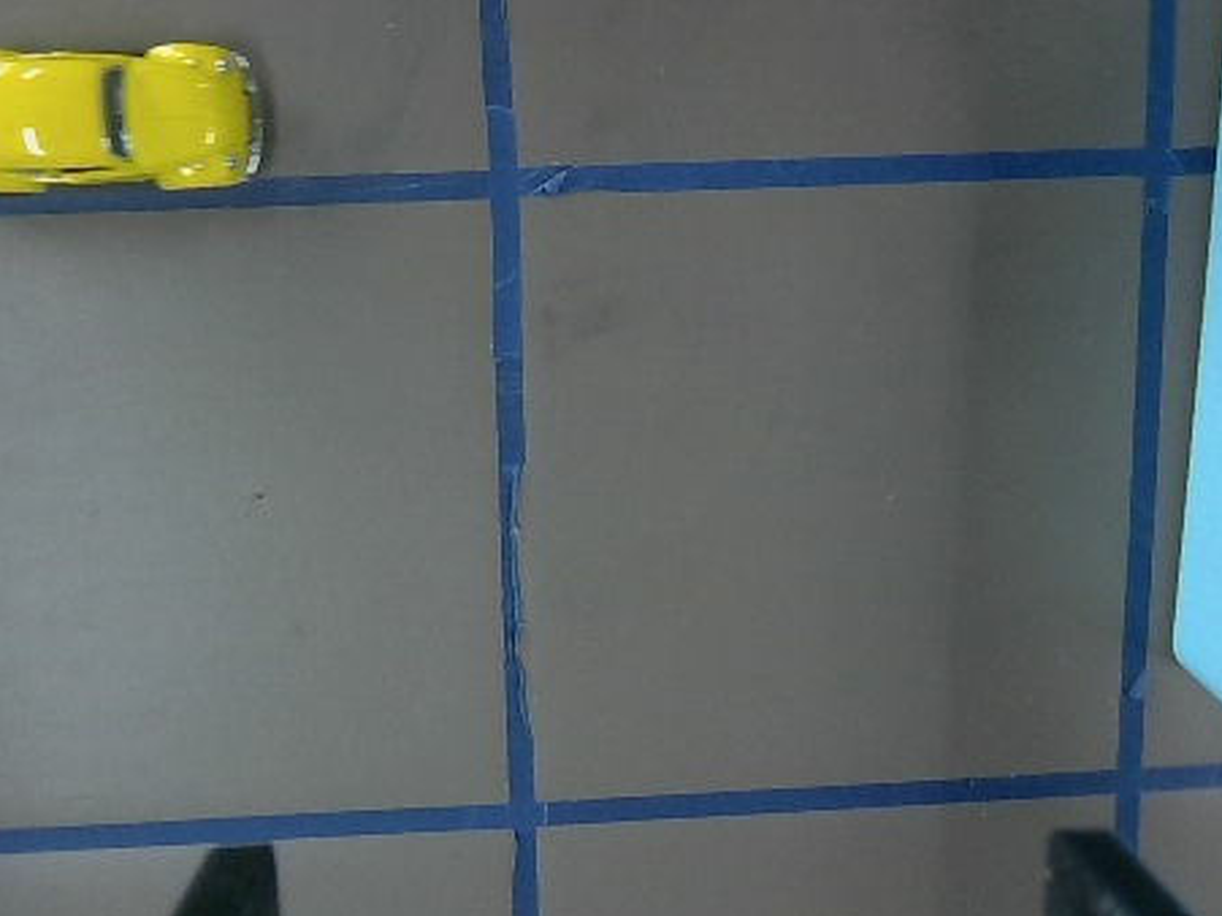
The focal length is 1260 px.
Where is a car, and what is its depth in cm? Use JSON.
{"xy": [9, 123], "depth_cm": 40.9}
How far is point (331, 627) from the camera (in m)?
0.47
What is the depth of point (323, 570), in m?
0.47
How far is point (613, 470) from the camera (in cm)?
46.6
